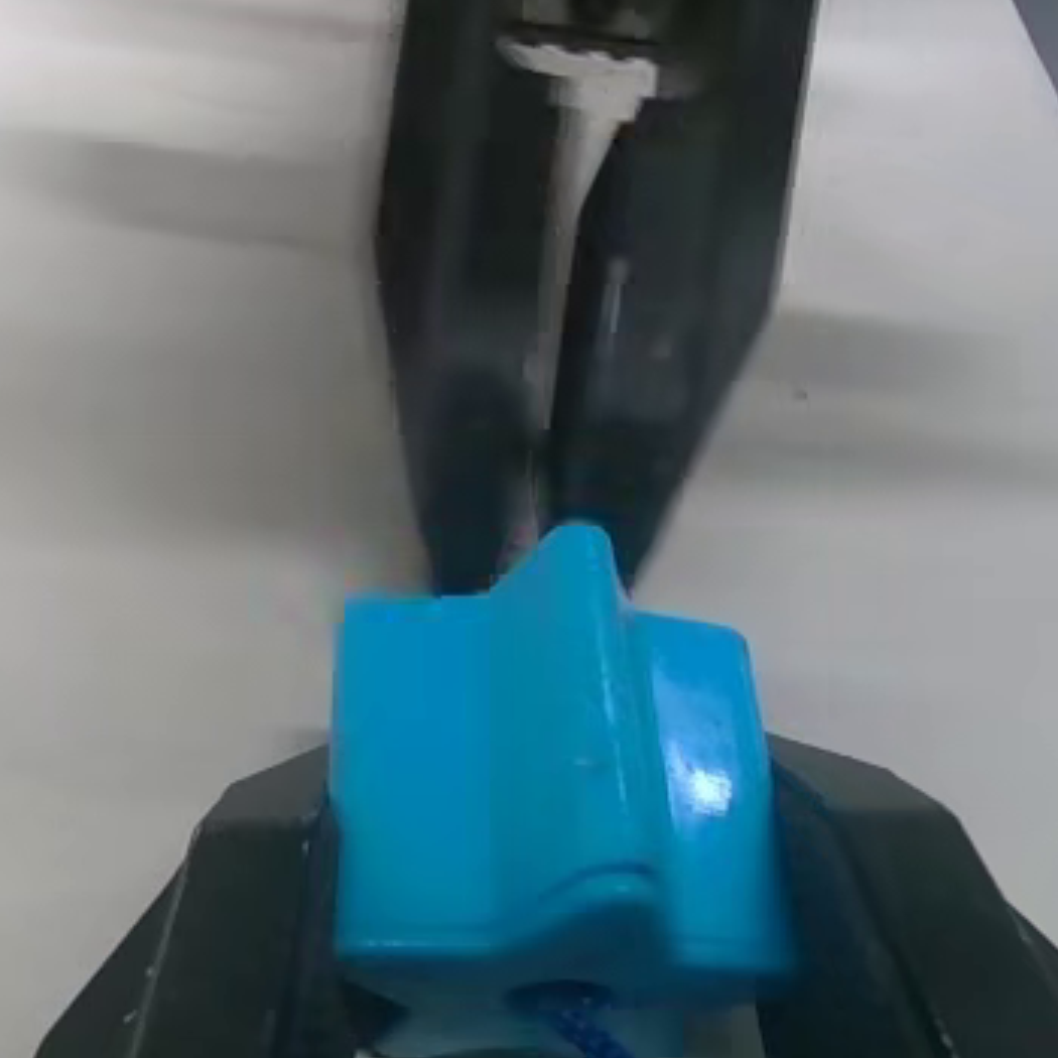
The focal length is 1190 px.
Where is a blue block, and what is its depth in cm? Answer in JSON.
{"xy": [551, 769], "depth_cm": 7.8}
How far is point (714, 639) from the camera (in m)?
0.090
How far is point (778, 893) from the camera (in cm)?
7.9
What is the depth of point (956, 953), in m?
0.065
